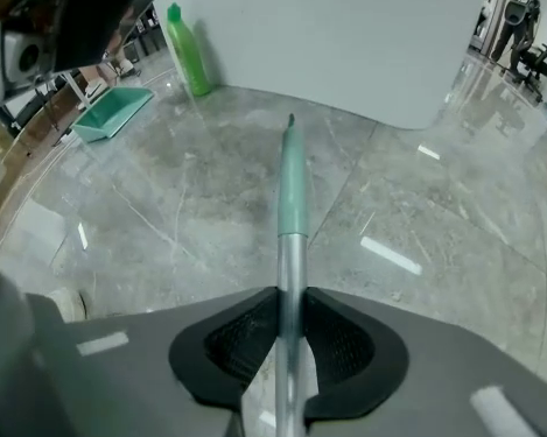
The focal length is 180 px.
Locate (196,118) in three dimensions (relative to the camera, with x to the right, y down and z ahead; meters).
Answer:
(-0.187, -0.233, 0.367)

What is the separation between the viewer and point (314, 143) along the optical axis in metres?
0.277

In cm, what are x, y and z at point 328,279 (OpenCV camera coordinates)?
(6.5, 7.4, 19.8)

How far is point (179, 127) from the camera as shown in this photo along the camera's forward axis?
0.365 meters

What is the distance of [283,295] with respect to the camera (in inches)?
4.46

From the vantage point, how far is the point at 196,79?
37.3 cm

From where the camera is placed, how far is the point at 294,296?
0.112m

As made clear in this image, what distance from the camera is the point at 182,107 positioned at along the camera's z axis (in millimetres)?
405

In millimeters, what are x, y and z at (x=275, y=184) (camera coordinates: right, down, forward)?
(3, -51, 260)

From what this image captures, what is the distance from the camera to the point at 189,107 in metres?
0.396

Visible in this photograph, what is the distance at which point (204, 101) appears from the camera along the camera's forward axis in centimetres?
39.3

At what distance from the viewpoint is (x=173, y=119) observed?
15.29 inches
